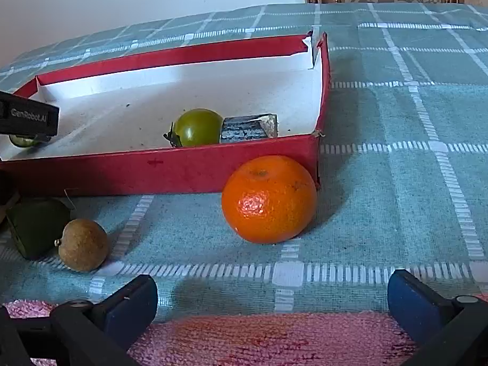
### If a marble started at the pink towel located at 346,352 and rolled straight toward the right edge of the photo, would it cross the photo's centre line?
no

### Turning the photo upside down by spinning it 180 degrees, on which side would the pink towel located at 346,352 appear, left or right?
left

